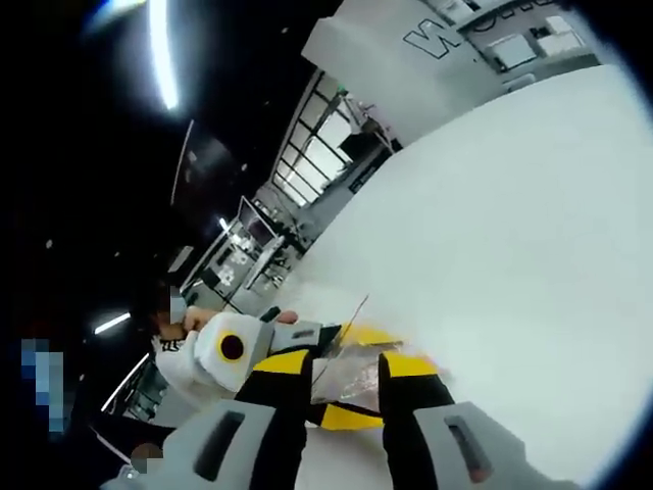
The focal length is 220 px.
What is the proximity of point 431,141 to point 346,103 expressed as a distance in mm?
2128

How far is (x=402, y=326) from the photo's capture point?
0.779 ft

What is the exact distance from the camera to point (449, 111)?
72.74 inches

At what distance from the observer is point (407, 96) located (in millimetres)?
1981

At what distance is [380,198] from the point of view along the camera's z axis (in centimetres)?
72.4

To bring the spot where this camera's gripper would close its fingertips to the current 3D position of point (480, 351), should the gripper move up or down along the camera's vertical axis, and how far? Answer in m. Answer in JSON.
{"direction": "down", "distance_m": 0.027}

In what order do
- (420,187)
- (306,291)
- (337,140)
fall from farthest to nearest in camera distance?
(337,140)
(306,291)
(420,187)

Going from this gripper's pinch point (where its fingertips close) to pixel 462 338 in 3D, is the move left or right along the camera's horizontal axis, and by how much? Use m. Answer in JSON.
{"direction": "right", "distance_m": 0.102}

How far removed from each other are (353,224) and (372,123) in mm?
2285

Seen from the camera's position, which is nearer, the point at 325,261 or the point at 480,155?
the point at 480,155

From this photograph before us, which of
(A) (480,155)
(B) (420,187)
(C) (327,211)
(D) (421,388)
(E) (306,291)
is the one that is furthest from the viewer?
(C) (327,211)

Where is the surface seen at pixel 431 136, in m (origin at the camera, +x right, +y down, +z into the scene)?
(0.457, -0.587, 0.880)

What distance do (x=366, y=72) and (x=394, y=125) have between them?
31.92 inches

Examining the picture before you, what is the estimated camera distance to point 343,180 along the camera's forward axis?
8.336 feet

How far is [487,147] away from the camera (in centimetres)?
36.2

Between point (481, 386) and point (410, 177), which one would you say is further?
point (410, 177)

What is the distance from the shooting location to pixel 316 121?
12.100 ft

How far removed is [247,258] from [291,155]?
9.185 ft

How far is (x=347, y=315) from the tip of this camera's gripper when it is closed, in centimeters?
22.4

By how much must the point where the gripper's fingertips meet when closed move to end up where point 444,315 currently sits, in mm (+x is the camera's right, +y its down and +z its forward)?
(99, 9, 73)

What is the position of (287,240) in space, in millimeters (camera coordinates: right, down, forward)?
(-217, -59, 883)

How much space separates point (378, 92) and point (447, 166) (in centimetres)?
247.7

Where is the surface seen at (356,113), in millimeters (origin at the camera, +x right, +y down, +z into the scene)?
(223, -1794, 2313)

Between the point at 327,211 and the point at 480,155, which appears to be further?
the point at 327,211

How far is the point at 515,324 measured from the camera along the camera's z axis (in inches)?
4.98

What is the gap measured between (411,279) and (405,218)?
0.655 ft

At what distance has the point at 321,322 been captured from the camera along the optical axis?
1.306ft
